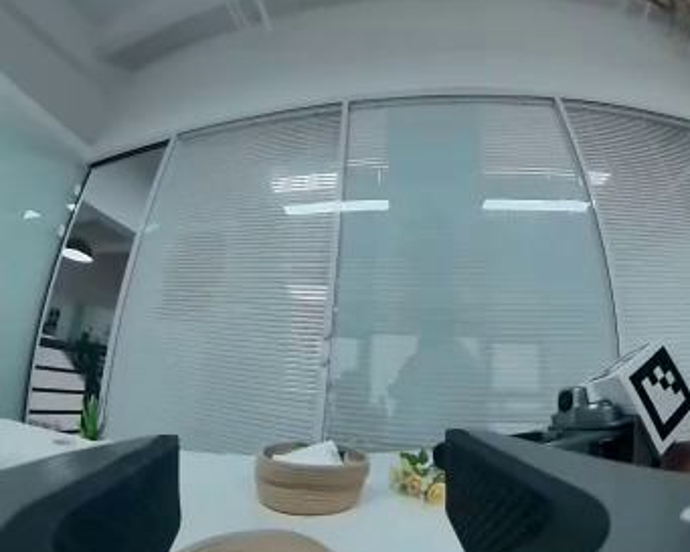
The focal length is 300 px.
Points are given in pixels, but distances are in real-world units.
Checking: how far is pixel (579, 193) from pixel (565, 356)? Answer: They're about 69.1 centimetres apart.
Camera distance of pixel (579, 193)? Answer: Approximately 110.6 centimetres.
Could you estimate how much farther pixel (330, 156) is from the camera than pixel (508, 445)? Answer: 130.4 centimetres, approximately.
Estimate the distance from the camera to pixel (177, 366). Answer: Pixel (177, 366) sits about 117.3 centimetres away.
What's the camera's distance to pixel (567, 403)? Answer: Around 21.6 centimetres.
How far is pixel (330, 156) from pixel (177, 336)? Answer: Approximately 108.2 centimetres.
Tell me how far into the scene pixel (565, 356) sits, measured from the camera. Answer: Its depth is about 92.8 centimetres.
